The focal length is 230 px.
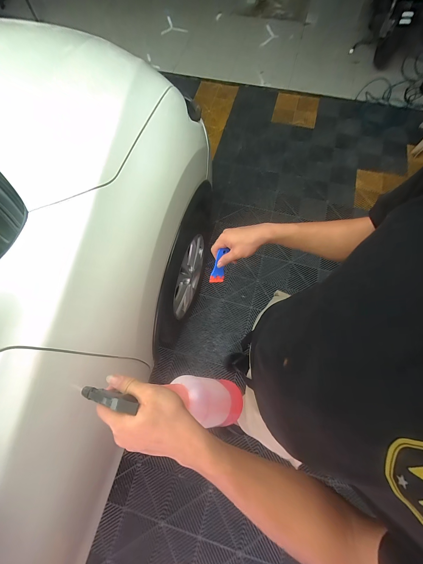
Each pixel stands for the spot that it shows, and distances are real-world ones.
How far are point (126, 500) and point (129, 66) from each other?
2.046 m

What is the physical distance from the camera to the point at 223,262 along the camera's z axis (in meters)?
0.555

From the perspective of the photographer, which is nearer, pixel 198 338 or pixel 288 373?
pixel 288 373

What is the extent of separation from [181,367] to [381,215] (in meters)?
1.274

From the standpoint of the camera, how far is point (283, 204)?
5.965 ft

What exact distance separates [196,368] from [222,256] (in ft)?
3.330

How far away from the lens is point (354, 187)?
1.879 meters

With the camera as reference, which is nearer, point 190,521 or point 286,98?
point 190,521

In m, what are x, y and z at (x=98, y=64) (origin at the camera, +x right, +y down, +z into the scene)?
(-0.497, -0.955, 1.016)

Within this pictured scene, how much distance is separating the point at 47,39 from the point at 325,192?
6.161ft

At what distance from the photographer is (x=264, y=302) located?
60.01 inches

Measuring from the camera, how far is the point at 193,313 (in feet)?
4.911

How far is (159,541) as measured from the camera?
3.648 ft

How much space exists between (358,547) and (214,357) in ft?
3.914

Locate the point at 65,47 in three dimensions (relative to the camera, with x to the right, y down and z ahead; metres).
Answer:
(-0.612, -0.984, 0.970)

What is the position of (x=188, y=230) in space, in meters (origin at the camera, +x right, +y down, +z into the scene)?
(-0.123, -0.281, 1.264)

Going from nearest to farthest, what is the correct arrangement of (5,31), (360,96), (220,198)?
(5,31)
(220,198)
(360,96)

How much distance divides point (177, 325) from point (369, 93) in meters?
2.565

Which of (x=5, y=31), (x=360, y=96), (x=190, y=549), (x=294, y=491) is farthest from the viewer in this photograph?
(x=360, y=96)

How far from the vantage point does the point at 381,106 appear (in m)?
2.047

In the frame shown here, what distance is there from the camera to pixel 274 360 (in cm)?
36.1

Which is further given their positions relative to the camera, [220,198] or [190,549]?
[220,198]

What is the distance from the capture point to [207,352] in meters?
1.421
